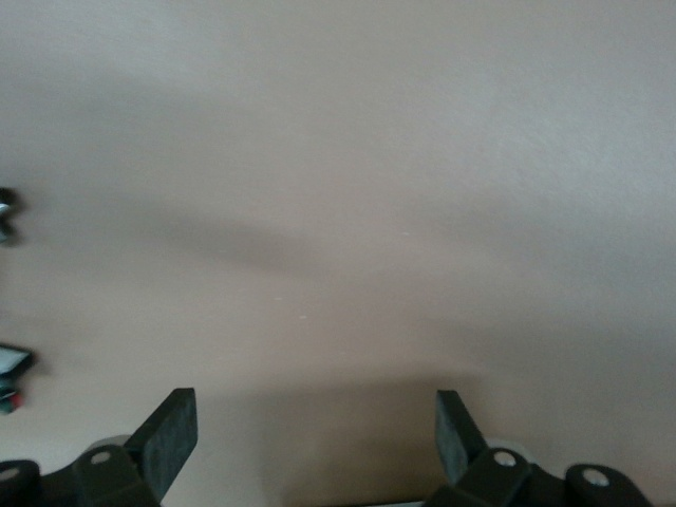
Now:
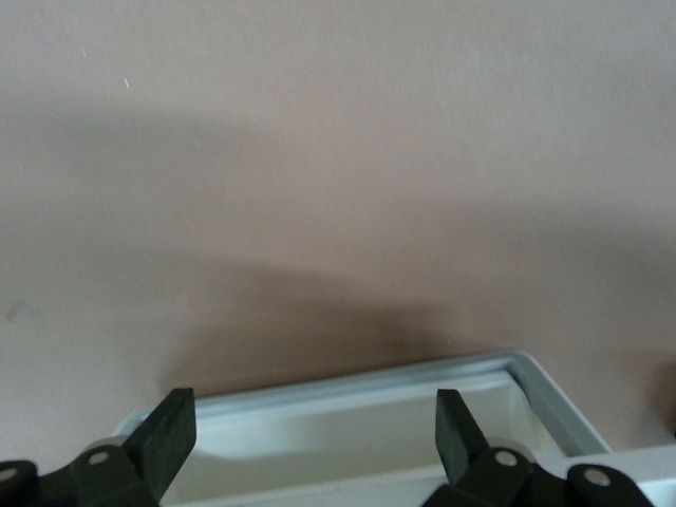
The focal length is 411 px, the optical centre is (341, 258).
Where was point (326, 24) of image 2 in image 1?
[440, 298]
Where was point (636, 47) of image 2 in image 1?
[631, 321]
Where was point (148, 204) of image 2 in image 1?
[303, 388]
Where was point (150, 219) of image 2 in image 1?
[303, 396]
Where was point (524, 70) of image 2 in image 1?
[561, 329]
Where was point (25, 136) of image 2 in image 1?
[231, 344]
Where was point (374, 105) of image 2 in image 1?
[463, 342]
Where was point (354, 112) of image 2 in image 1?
[450, 345]
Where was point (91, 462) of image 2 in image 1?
on the gripper
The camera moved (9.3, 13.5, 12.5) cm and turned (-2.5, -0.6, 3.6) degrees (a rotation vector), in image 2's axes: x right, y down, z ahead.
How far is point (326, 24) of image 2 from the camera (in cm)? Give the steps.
Match in image 1: (440, 298)
Lens distortion: small
With the camera's turn undone = (440, 298) rotated by (2.5, 0.6, -3.6) degrees = (446, 274)
Disparity in y = 274 − 24 = 250 px
Pixels from centre = 274 − 258 = 16 px
Depth = (focal length × move down − pixels from centre × move ahead) / disparity = (411 × 13.5 − 16 × 12.5) / 250 = (5548.5 − 200) / 250 = 5348.5 / 250 = 21.4 cm
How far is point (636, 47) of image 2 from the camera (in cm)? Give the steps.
Match in image 1: (631, 321)
Lens distortion: small
With the camera's turn undone = (631, 321) rotated by (2.5, 0.6, -3.6) degrees = (639, 285)
Disparity in y = 285 − 47 = 238 px
Pixels from centre = 285 − 258 = 27 px
Depth = (focal length × move down − pixels from centre × move ahead) / disparity = (411 × 13.5 − 27 × 12.5) / 238 = (5548.5 − 337.5) / 238 = 5211 / 238 = 21.9 cm
